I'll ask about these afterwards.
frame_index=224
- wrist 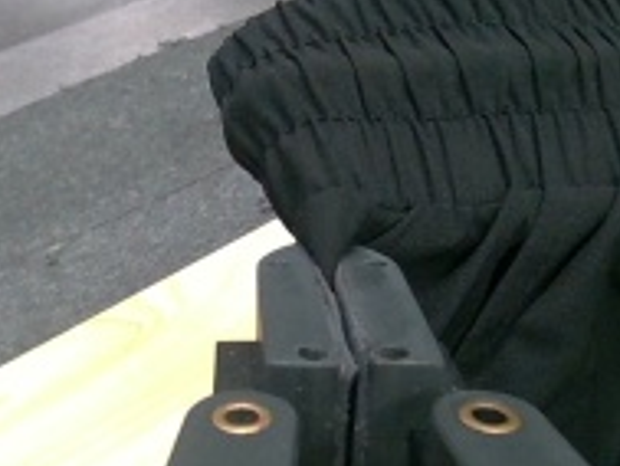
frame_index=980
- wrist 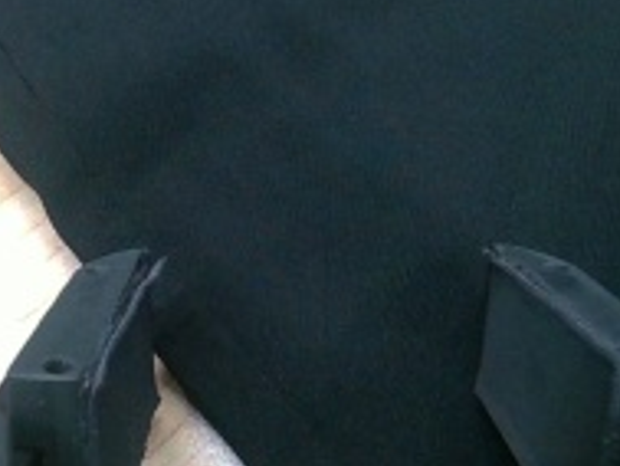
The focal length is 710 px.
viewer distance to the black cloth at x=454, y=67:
12.8 centimetres
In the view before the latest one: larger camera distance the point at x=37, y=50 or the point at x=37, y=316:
the point at x=37, y=50
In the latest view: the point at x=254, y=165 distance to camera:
11.3 centimetres
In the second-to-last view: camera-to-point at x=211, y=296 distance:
35.5 centimetres
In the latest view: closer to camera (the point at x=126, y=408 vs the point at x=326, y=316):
the point at x=126, y=408
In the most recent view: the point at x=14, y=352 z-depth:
11.4 centimetres
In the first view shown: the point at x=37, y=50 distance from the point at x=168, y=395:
128.4 centimetres
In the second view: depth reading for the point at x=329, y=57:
12.8 centimetres
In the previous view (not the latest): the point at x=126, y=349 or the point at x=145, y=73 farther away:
the point at x=145, y=73
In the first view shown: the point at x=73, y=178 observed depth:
119.6 centimetres
